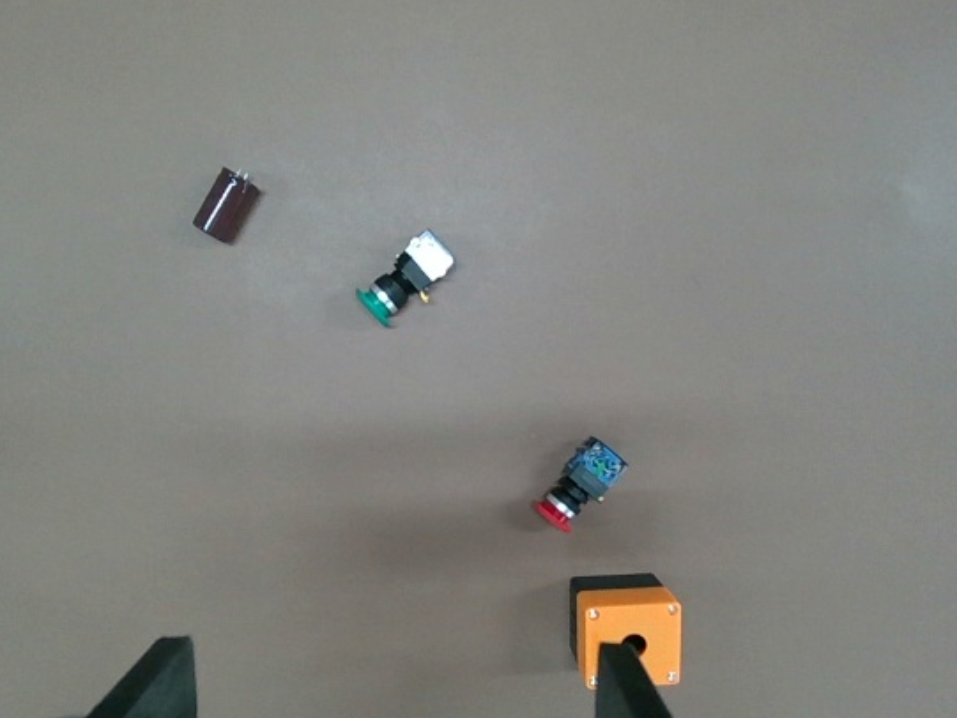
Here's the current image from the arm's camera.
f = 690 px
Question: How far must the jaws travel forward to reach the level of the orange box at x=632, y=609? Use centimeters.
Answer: 35.9

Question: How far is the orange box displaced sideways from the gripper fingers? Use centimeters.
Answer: 16.1 to the right

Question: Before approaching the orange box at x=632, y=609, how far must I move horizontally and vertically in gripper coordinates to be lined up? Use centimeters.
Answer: 16.1 to the right, 14.2 down

